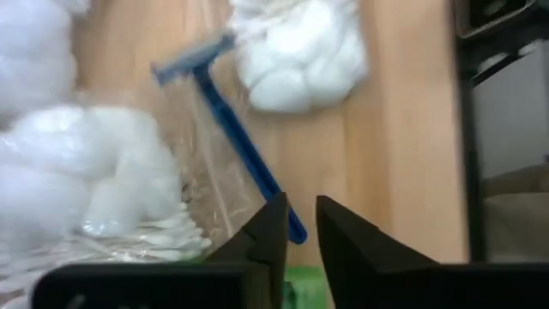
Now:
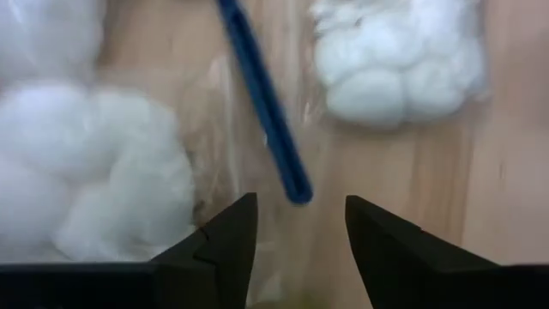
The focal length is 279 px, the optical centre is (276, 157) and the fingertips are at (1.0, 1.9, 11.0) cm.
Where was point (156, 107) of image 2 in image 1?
[140, 115]
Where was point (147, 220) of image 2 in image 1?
[150, 203]
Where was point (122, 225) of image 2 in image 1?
[132, 208]
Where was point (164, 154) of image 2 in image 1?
[153, 150]
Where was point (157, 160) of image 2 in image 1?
[149, 156]
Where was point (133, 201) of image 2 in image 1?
[137, 189]
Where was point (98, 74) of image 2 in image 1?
[82, 96]
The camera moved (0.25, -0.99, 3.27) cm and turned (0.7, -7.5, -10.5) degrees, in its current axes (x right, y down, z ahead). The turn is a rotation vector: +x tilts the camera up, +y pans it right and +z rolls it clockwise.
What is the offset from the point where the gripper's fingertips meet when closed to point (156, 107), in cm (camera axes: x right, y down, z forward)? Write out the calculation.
In image 1: (140, 115)
Lens distortion: small
Corrected for the turn = (140, 115) rotated by (-0.7, 7.5, 10.5) degrees = (192, 101)
Parallax in x = 192 - 156 = 36 px
Pixels from centre = 192 - 276 = -84 px
Depth = (focal length * move right - pixels from centre * move ahead) / parallax = (279 * 0.25 - (-84) * 3.27) / 36 = (69.75 - (-274.68)) / 36 = 344.43 / 36 = 9.6 cm
Right of the camera = (x - centre x) * depth / focal length = (156 - 276) * 9.6 / 279 = -4.1 cm
Down from the camera = (y - centre y) * depth / focal length = (107 - 157) * 9.6 / 279 = -1.7 cm
Offset = (right, down, depth) - fingertips = (-4.1, -1.7, 9.6) - (1.0, 1.9, 11.0) = (-5.1, -3.6, -1.4) cm
Between the fingers? no
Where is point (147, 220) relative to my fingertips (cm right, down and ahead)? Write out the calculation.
In image 1: (150, 203)
Lens distortion: small
Corrected for the turn = (150, 203) rotated by (-0.7, 7.5, 10.5) degrees = (185, 185)
Parallax in x = 185 - 147 = 38 px
Pixels from centre = 185 - 276 = -91 px
Depth = (focal length * move right - pixels from centre * move ahead) / parallax = (279 * 0.25 - (-91) * 3.27) / 38 = (69.75 - (-297.57)) / 38 = 367.32 / 38 = 9.7 cm
Right of the camera = (x - centre x) * depth / focal length = (147 - 276) * 9.7 / 279 = -4.5 cm
Down from the camera = (y - centre y) * depth / focal length = (220 - 157) * 9.7 / 279 = 2.2 cm
Offset = (right, down, depth) - fingertips = (-4.5, 2.2, 9.7) - (1.0, 1.9, 11.0) = (-5.5, 0.3, -1.3) cm
Between the fingers? no
